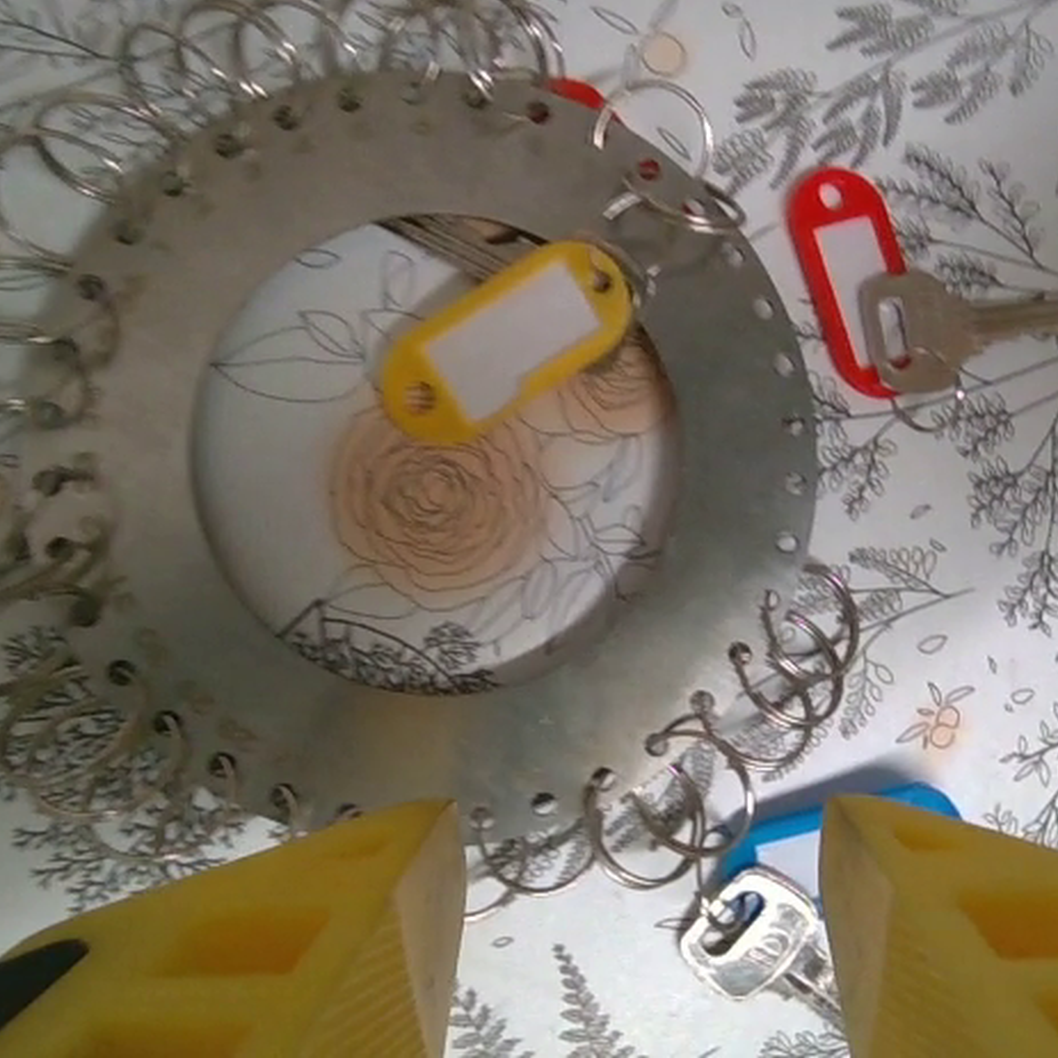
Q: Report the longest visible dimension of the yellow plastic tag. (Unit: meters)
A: Probably 0.049 meters.
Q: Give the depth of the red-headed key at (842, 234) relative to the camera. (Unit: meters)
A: It's 0.184 meters away.
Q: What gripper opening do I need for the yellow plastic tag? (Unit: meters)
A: My estimate is 0.022 meters.
